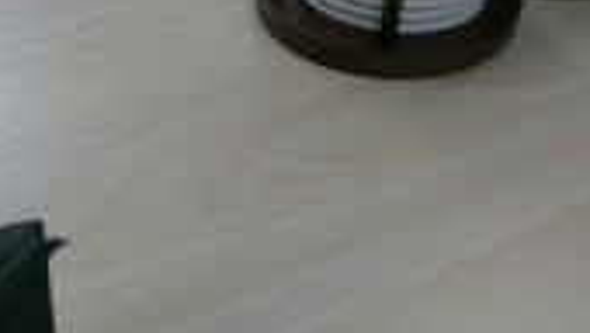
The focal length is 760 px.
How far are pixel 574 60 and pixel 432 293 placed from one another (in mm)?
136

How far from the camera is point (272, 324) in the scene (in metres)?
0.195

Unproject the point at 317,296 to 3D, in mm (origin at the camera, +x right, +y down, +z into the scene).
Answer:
(6, 35, 203)

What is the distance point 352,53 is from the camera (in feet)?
0.900

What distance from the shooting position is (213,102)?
26.5 centimetres

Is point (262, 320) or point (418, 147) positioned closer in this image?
point (262, 320)

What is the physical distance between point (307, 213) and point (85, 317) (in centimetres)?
7.1

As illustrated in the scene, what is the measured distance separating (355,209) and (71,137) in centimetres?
9.7

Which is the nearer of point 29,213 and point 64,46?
point 29,213

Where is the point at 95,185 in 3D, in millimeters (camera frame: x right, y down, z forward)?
(-62, 6, 231)

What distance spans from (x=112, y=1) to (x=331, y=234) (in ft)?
0.507

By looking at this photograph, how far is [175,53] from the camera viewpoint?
287 mm

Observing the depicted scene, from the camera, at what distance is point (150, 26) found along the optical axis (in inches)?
11.86

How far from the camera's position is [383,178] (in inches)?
9.42

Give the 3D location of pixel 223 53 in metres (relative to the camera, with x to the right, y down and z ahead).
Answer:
(-0.027, -0.042, 0.288)

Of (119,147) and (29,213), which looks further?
(119,147)

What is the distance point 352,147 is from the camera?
0.817 ft

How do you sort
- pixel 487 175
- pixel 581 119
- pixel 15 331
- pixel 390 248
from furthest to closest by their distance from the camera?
pixel 581 119 → pixel 487 175 → pixel 390 248 → pixel 15 331

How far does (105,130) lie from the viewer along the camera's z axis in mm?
251

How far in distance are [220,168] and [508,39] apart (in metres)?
0.130

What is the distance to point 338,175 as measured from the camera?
9.42 inches

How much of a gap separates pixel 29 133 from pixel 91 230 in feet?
0.170

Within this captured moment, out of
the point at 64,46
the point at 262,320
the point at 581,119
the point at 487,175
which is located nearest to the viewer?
the point at 262,320
